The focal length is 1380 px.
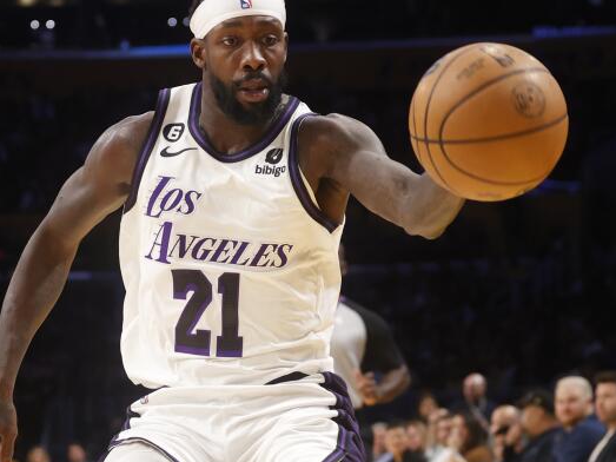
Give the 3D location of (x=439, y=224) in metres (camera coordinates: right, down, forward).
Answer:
(0.33, -0.02, 3.50)

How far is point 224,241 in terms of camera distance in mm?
3898

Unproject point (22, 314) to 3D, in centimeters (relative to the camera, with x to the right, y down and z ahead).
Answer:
(-84, 25, 405)

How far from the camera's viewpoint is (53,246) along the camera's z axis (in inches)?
163

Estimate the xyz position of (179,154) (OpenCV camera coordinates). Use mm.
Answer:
(-379, -225, 4066)

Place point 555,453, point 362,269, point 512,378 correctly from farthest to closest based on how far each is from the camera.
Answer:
point 362,269 > point 512,378 > point 555,453

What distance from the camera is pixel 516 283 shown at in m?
21.1

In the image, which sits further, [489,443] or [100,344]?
[100,344]

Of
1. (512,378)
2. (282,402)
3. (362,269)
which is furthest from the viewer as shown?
(362,269)

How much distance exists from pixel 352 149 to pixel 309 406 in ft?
2.42

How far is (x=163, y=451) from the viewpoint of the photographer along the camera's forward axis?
147 inches

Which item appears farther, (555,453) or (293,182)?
(555,453)

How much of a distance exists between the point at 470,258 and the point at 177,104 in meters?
18.6

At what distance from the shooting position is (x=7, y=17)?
29.1 meters

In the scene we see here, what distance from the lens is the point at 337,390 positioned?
3.99 m

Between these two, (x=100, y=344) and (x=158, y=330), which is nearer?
(x=158, y=330)

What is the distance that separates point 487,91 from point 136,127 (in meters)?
1.27

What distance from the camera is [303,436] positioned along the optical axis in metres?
3.76

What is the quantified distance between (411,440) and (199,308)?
22.6 ft

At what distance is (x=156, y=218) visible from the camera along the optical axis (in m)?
3.98

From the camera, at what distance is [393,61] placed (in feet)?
87.4

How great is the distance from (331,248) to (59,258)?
2.73ft

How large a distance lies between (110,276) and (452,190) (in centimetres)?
2125
